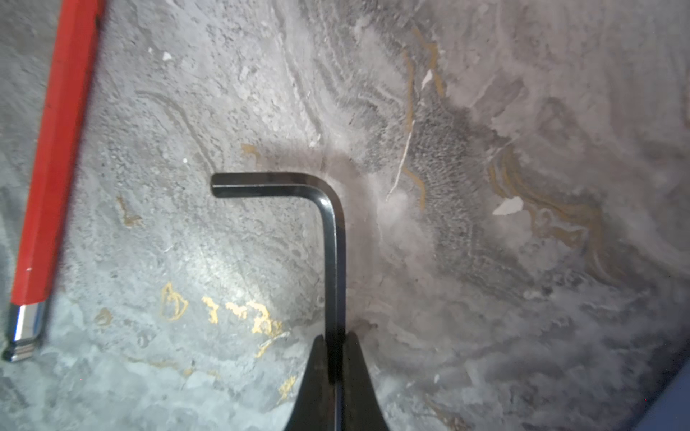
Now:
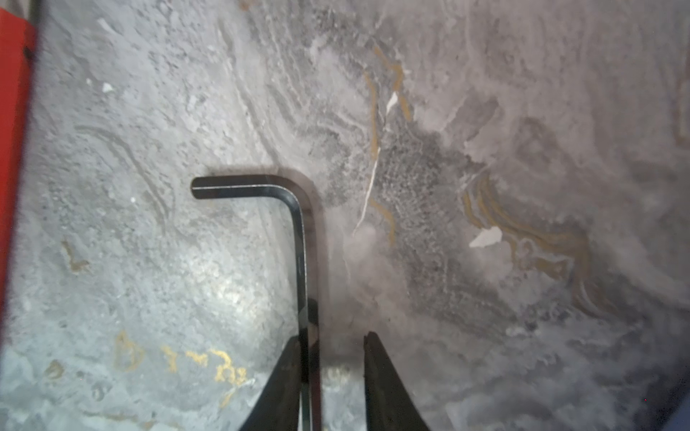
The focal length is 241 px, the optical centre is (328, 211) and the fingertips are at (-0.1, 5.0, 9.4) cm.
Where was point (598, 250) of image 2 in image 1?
[610, 222]
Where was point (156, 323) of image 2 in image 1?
[201, 276]
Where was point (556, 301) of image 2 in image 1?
[571, 268]
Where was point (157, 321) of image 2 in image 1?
[202, 275]
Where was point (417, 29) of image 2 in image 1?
[453, 13]
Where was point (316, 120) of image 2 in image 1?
[357, 93]
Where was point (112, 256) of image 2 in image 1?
[163, 212]
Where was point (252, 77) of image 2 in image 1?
[300, 51]
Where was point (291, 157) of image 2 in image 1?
[332, 126]
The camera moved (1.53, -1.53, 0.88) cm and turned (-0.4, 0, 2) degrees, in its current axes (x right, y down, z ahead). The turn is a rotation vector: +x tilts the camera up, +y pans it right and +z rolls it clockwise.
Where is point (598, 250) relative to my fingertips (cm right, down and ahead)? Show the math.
Same point in image 1: (610, 222)
Lens distortion: small
Corrected for the turn = (610, 222) rotated by (0.4, 0, -2) degrees = (610, 210)
Shift in y = 210 - 250 = -40 px
Pixels from centre = 210 - 211 = -1 px
Depth = (focal length * move down - pixels from centre * move ahead) / shift = (241 * (-1.53) - (-1) * 0.88) / (-40) = (-368.73 - (-0.88)) / (-40) = -367.85 / (-40) = 9.2 cm
Right of the camera = (x - centre x) * depth / focal length = (598 - 328) * 9.2 / 241 = 10.3 cm
Down from the camera = (y - centre y) * depth / focal length = (250 - 211) * 9.2 / 241 = 1.5 cm
Offset = (right, down, depth) - fingertips = (10.3, 1.5, 9.2) - (-0.1, 5.0, 9.4) = (10.4, -3.5, -0.2) cm
Between the fingers? no
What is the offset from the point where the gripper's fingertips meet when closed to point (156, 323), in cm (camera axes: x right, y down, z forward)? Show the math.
Same point in image 1: (201, 276)
Lens distortion: small
Corrected for the turn = (201, 276) rotated by (0.4, 0, -2) degrees = (204, 279)
Shift in x = 204 - 156 = 48 px
Pixels from centre = 204 - 328 = -124 px
Depth = (focal length * move right - pixels from centre * move ahead) / shift = (241 * 1.53 - (-124) * 0.88) / 48 = (368.73 - (-109.12)) / 48 = 477.85 / 48 = 10.0 cm
Right of the camera ≈ -7.1 cm
Down from the camera ≈ 4.3 cm
Offset = (right, down, depth) - fingertips = (-7.1, 4.3, 10.0) - (-0.1, 5.0, 9.4) = (-7.0, -0.7, 0.6) cm
Between the fingers? no
